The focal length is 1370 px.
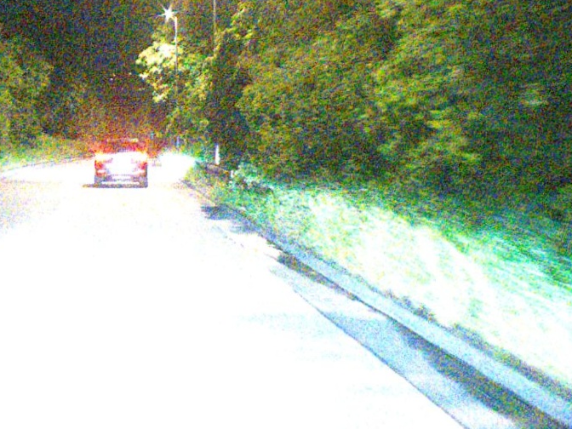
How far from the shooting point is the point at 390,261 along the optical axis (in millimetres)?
13454

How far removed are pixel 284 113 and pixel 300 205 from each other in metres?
1.71

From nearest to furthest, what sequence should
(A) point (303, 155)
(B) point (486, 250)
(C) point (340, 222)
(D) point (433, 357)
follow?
(D) point (433, 357) < (B) point (486, 250) < (C) point (340, 222) < (A) point (303, 155)

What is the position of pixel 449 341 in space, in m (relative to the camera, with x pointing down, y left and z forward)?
(0.91, -1.23, 10.67)

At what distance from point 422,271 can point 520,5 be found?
4.77m

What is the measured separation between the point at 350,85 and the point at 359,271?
9.47 feet

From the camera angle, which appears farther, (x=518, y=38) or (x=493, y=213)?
(x=493, y=213)

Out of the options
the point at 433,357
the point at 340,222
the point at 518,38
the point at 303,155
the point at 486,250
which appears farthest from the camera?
the point at 303,155

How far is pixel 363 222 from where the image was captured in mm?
15769

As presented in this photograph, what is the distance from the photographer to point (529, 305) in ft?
30.1

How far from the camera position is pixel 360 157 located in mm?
18674

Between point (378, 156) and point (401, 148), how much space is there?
2611 millimetres

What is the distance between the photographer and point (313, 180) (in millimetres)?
18742

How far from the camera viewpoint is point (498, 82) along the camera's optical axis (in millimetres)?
9193

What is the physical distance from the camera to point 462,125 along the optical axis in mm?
13423

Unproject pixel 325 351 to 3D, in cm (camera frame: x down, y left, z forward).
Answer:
(98, -29, 1053)

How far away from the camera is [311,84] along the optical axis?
64.1 ft

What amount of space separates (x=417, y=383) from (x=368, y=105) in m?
7.86

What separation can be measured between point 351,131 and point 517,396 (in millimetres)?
9795

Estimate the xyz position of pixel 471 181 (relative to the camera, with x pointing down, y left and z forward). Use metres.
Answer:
(-0.31, -1.80, 13.63)

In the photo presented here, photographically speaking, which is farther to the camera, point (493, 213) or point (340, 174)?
point (340, 174)

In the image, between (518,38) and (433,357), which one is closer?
(518,38)

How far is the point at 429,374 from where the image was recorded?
9.52 meters
